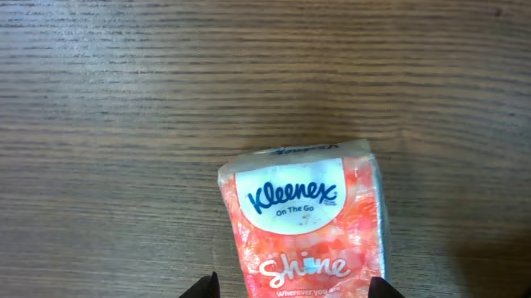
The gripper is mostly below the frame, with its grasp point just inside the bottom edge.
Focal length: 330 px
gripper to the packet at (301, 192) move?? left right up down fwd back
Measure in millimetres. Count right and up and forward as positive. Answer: [3, 21, 23]
